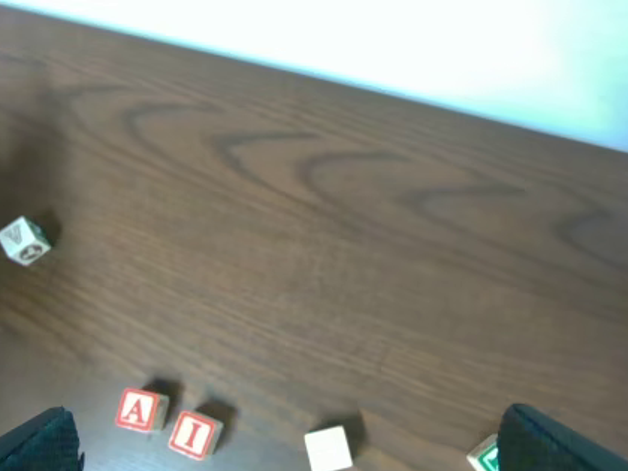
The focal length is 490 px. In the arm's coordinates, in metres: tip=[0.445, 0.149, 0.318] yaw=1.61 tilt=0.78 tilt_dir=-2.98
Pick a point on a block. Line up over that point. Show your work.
Block: at (326, 443)
Going straight down, the gripper lands at: (328, 441)
Offset right in the image ~ -0.001 m
Offset up in the image ~ -0.002 m
Image right, in the arm's axes = (cos(yaw), sin(yaw)) = (cos(1.61), sin(1.61)) = (-0.039, 0.999)
Image up, in the arm's axes = (-sin(yaw), cos(yaw)) = (-0.999, -0.039)
Move = offset right * image right + offset up * image up = -0.001 * (-0.039, 0.999) + (-0.002) * (-0.999, -0.039) = (0.002, -0.001) m
Goal = tip + move = (0.445, 0.149) + (0.002, -0.001) = (0.447, 0.148) m
Length of the move = sqrt(0.002**2 + (-0.001)**2) = 0.002 m
Already lined up (within 0.02 m)? 0.002 < 0.02, so yes
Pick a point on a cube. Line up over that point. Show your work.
Cube: at (198, 428)
Going straight down, the gripper lands at: (328, 441)
Offset right in the image ~ -0.103 m
Offset up in the image ~ 0.008 m
Image right, in the arm's axes = (cos(yaw), sin(yaw)) = (cos(1.61), sin(1.61)) = (-0.039, 0.999)
Image up, in the arm's axes = (-sin(yaw), cos(yaw)) = (-0.999, -0.039)
Move = offset right * image right + offset up * image up = -0.103 * (-0.039, 0.999) + 0.008 * (-0.999, -0.039) = (-0.004, -0.103) m
Goal = tip + move = (0.445, 0.149) + (-0.004, -0.103) = (0.441, 0.046) m
Length of the move = sqrt((-0.004)**2 + (-0.103)**2) = 0.103 m
Already lined up (within 0.02 m)? 0.103 >= 0.02, so no
